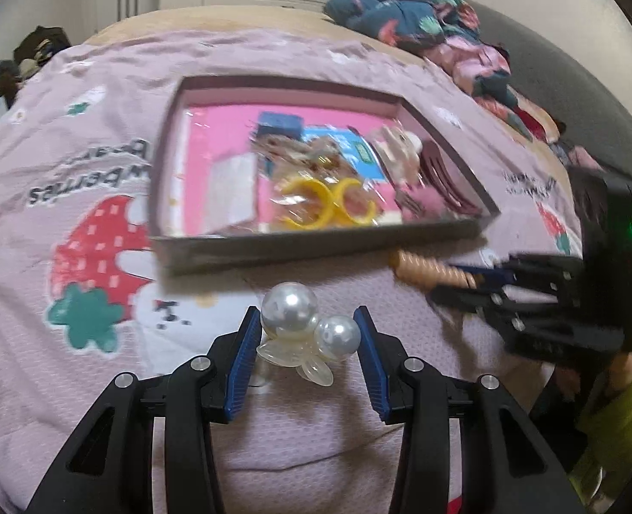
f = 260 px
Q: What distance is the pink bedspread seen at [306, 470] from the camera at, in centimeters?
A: 11
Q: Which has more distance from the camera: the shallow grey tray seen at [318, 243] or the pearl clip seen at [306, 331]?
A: shallow grey tray
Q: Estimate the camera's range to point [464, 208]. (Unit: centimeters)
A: 22
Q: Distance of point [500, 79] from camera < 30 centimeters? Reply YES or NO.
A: NO
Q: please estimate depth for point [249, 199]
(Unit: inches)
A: 6
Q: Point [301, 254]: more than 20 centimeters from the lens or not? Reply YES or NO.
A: NO
